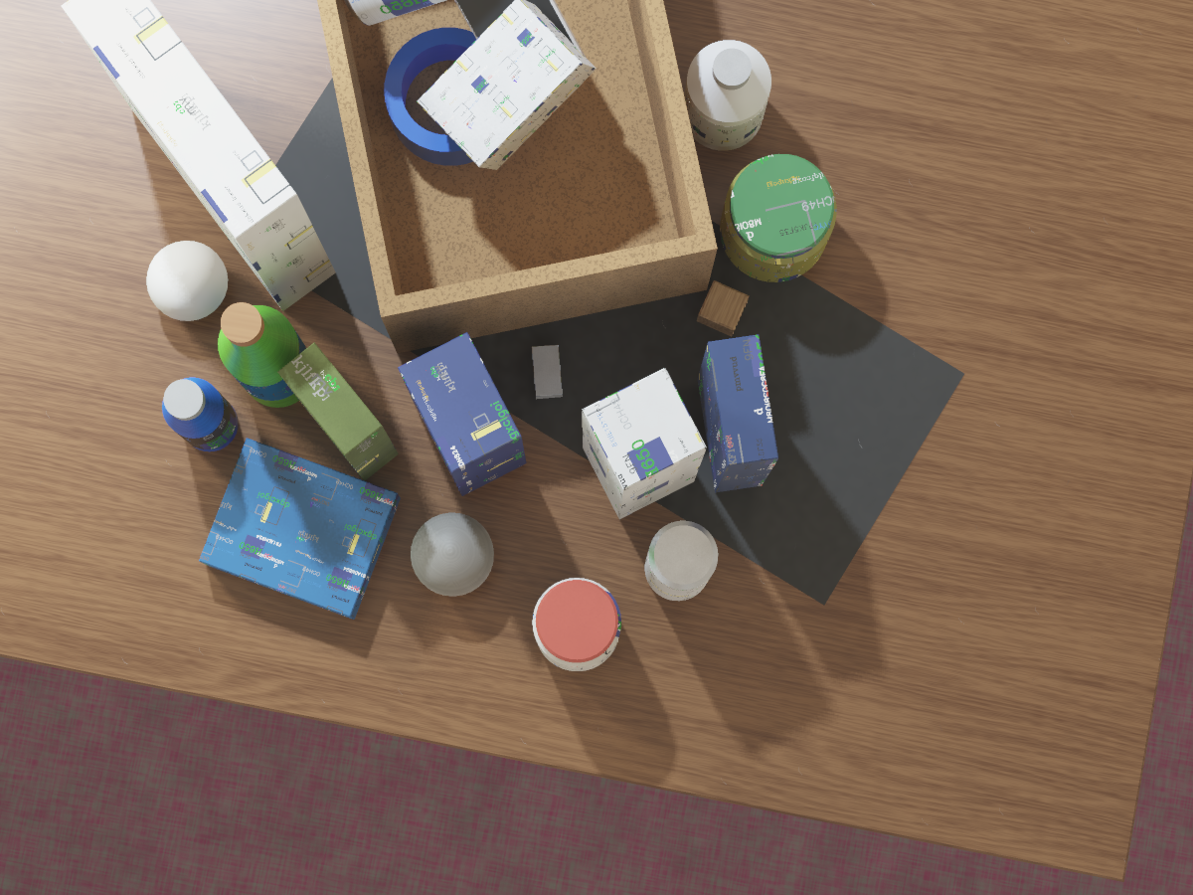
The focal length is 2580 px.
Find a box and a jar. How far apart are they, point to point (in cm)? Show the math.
Box: at (737, 414), depth ≈ 192.6 cm
Jar: at (777, 218), depth ≈ 203.3 cm
Difference across the image ≈ 16.0 cm
Depth difference = 203.3 − 192.6 = 10.7 cm
Distance = √(difference across the image² + depth difference²) = √(16.0² + 10.7²) = 19.2 cm
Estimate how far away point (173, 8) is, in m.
2.156
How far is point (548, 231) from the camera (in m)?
2.130
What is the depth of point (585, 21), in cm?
215.2
